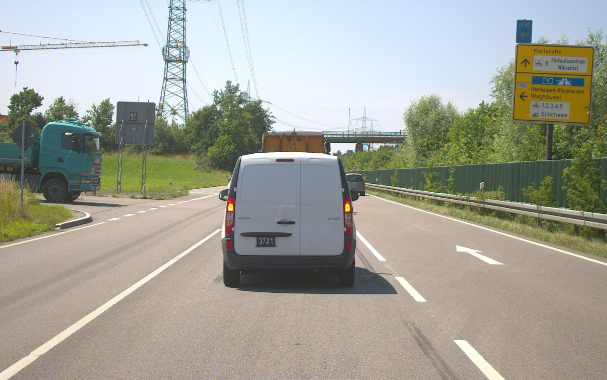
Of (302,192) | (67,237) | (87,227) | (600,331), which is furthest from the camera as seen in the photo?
(87,227)

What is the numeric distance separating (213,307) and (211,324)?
1.51m

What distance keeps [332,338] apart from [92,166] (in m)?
36.9

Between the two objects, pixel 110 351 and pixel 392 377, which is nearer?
pixel 392 377

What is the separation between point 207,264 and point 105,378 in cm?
988

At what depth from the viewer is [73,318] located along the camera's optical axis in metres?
11.3

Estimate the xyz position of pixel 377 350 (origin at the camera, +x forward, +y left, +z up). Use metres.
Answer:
(9.33, -0.65, -1.40)

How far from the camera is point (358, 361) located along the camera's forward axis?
8.77 m

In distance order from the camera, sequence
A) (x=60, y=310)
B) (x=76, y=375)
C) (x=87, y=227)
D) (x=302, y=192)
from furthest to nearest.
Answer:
(x=87, y=227), (x=302, y=192), (x=60, y=310), (x=76, y=375)

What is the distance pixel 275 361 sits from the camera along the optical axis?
871 centimetres

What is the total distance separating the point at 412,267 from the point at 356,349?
8.50 m

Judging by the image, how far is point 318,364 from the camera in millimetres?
8499

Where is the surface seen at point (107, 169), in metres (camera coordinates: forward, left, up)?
(46.73, 8.37, 0.70)

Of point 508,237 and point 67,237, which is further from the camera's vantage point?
point 508,237

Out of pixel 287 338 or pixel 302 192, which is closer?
pixel 287 338

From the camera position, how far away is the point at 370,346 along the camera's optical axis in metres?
9.59

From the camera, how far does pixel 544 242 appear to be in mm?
24962

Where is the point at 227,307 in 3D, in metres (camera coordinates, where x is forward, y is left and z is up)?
(12.22, 0.83, -1.35)

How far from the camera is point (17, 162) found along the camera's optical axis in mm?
45852

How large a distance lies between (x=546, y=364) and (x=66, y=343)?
13.6 feet

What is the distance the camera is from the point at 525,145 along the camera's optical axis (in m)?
43.6

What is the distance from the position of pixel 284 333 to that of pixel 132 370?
2242mm

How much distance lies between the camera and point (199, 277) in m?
15.6
